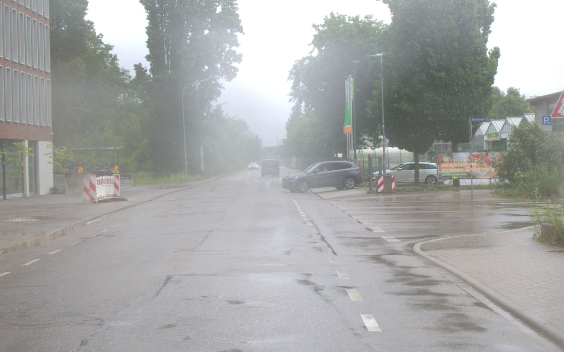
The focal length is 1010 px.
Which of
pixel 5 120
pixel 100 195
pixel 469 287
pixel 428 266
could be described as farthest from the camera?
pixel 5 120

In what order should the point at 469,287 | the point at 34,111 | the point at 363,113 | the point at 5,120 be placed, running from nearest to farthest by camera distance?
1. the point at 469,287
2. the point at 5,120
3. the point at 34,111
4. the point at 363,113

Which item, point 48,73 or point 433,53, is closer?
point 433,53

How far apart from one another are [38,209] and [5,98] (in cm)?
1537

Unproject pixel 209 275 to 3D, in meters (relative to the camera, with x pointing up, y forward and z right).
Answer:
(-1.47, 14.34, -1.00)

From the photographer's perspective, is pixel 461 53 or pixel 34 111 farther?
pixel 34 111

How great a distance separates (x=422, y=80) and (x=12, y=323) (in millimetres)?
38348

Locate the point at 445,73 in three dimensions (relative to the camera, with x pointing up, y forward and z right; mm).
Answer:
(4552, 46507, 7629)

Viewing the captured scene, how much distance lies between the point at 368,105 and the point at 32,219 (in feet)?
133

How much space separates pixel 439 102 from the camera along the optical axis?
4686 centimetres

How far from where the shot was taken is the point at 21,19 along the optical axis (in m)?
56.0

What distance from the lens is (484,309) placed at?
11.0m

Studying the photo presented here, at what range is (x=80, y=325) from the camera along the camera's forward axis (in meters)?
9.94

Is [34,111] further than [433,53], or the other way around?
[34,111]

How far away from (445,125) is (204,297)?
119 ft

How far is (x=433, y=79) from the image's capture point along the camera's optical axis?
1847 inches

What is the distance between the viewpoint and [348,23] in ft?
248

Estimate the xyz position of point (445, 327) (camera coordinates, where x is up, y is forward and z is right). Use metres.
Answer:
(-1.49, 9.76, 1.61)

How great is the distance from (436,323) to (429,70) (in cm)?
3768

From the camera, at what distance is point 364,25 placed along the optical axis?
74269mm

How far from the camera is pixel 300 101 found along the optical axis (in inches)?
2871

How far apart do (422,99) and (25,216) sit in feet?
65.2

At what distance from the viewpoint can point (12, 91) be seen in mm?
54172
